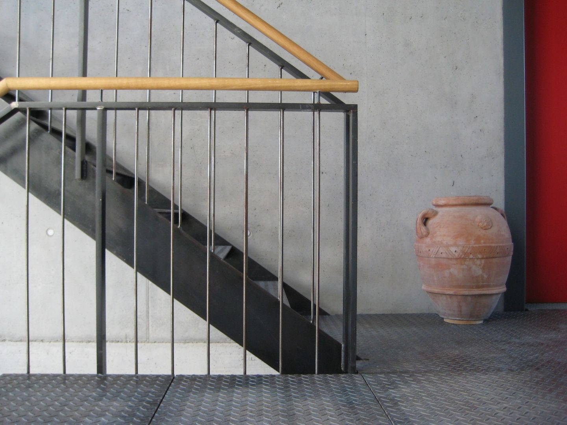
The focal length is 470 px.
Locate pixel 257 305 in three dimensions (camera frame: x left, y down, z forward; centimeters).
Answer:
(11, 40, 200)

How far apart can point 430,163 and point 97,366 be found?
270 centimetres

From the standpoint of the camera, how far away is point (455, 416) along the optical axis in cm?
141

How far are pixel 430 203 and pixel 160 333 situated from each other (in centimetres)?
219

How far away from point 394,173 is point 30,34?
2880 millimetres

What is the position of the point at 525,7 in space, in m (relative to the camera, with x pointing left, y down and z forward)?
(-1.92, -1.63, 3.73)

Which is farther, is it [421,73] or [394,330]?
[421,73]

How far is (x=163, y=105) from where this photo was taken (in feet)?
5.84

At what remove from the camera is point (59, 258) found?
11.0ft

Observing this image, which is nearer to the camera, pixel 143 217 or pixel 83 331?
pixel 143 217

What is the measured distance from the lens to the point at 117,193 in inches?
79.4

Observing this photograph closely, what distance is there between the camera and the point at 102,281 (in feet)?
5.95

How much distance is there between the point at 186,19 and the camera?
3.45 m

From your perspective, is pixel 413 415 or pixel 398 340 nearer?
pixel 413 415

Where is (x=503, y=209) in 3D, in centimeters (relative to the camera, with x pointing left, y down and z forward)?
(-154, -2, 329)

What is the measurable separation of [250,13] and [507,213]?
2.56m

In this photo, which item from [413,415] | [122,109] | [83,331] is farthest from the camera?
[83,331]

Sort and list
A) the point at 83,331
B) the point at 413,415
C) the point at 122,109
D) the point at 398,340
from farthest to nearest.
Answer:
the point at 83,331
the point at 398,340
the point at 122,109
the point at 413,415

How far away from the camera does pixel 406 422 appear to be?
1367 mm

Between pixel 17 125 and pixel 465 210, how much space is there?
256cm

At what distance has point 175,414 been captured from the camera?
1.41 metres

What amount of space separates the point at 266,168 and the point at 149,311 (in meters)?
1.31

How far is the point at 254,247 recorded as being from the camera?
3.43 meters
